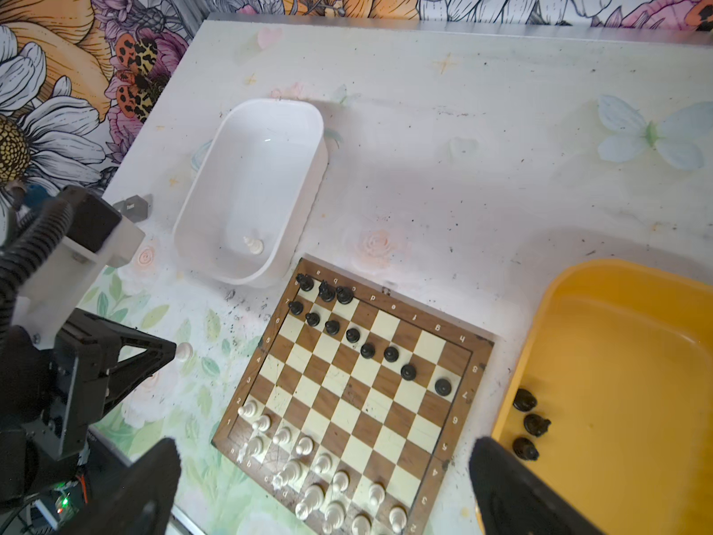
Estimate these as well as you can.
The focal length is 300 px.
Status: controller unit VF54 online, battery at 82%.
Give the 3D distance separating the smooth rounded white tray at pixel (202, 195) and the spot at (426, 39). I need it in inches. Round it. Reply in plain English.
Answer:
Just about 16 inches.
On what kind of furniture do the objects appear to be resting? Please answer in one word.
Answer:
Table
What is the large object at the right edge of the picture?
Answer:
It is a yellow plastic container holding a few black game pieces.
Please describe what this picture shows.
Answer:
The picture shows a chessboard with black and white pieces between a white container and a yellow container on a floral-patterned surface, with a robotic gripper at the left.
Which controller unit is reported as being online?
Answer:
Unit VF54
